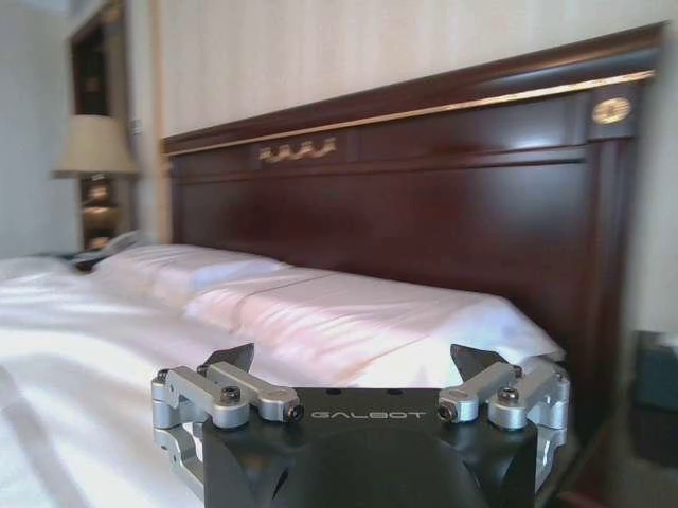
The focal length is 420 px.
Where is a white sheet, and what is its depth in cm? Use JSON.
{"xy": [356, 330], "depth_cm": 69.9}
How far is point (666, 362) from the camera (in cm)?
55.2
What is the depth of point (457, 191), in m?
1.006
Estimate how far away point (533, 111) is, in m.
0.870
